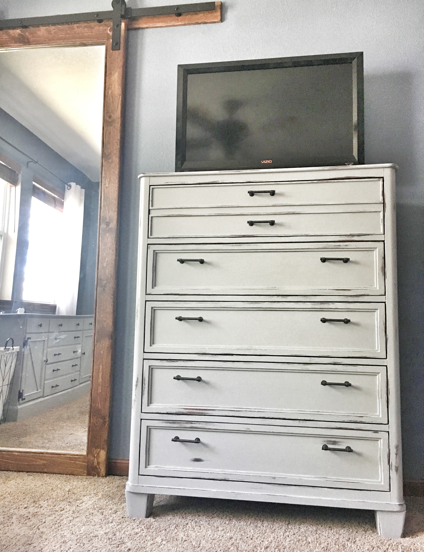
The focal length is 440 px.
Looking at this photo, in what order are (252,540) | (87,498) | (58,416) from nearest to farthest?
(252,540) → (87,498) → (58,416)

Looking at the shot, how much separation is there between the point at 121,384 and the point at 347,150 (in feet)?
4.91

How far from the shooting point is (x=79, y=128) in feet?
7.45

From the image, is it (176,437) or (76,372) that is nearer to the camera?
(176,437)

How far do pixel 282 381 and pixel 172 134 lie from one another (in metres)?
1.37

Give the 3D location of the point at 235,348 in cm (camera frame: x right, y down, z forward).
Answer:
(9, 27, 162)

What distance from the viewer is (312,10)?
2.18 metres

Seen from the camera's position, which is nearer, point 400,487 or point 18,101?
point 400,487

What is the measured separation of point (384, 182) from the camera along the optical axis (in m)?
1.60

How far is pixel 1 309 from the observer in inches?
87.2

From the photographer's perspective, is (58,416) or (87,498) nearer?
(87,498)

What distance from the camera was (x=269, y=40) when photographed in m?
2.19

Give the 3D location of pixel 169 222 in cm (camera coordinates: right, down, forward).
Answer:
(-17, -21, 173)

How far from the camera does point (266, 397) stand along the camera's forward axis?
1583mm

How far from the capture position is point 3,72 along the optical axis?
7.82 feet

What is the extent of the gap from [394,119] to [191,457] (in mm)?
1763

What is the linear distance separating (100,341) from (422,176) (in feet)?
5.65

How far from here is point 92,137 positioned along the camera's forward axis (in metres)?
2.26

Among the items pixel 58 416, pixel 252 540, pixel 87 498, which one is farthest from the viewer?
pixel 58 416

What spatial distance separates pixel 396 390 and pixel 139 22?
217 centimetres

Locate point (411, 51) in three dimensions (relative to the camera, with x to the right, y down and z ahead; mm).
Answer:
(952, -1073, 2082)

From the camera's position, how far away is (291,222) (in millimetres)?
1646

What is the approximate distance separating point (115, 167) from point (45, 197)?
0.40 meters
